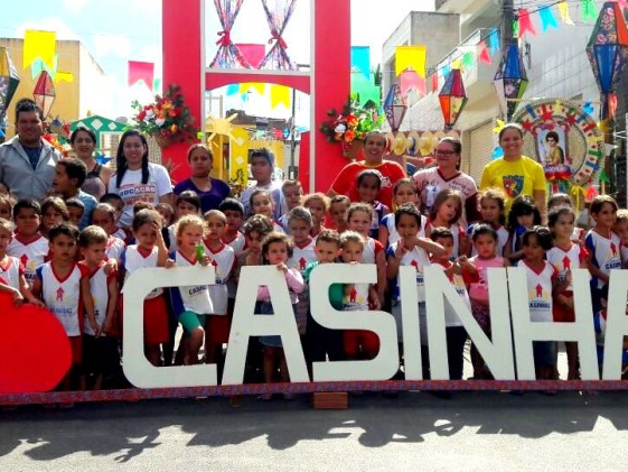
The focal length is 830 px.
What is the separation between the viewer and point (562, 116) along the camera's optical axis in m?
9.93

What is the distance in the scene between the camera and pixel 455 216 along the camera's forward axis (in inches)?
235

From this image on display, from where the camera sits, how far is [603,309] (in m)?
5.85

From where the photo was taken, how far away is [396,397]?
5.29m

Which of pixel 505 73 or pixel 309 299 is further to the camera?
pixel 505 73

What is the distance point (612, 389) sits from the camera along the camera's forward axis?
524 cm

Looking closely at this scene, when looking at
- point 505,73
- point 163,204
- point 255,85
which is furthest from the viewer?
point 255,85

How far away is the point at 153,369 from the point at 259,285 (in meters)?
0.80

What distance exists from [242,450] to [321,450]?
0.40 meters

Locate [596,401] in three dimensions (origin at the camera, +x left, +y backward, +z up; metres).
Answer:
(-1.77, -5.28, -1.04)

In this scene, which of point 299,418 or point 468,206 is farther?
point 468,206

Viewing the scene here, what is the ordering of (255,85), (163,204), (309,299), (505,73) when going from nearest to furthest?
1. (309,299)
2. (163,204)
3. (505,73)
4. (255,85)

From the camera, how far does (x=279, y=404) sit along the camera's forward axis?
5.07 m

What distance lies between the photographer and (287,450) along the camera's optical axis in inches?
164

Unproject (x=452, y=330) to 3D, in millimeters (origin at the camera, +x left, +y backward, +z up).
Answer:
(-894, -5374, -606)

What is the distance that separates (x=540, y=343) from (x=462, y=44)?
20.0 metres

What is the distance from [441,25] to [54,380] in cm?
2890

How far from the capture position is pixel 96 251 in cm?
501

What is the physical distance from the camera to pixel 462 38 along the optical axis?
3066 cm

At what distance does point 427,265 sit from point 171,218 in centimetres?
195

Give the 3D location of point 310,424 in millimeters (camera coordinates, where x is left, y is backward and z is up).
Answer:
(19, -4620, -1049)

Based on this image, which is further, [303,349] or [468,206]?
[468,206]

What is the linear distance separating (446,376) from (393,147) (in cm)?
1359
